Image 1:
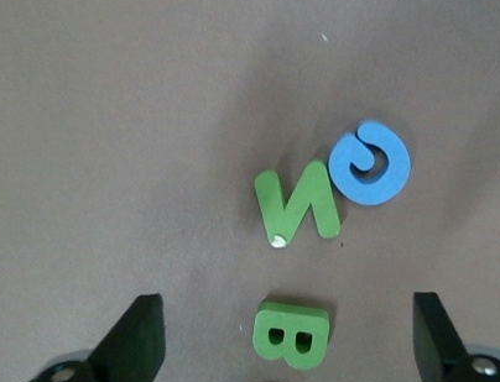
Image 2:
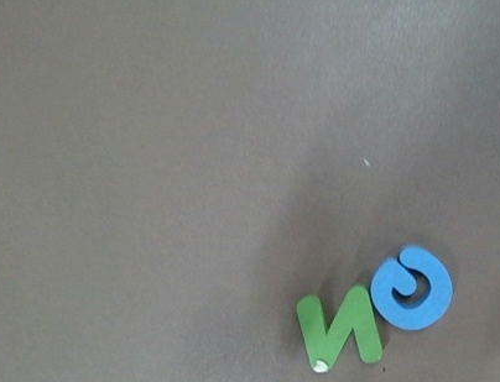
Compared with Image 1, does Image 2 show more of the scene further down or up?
Up
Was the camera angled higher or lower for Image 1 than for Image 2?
Lower
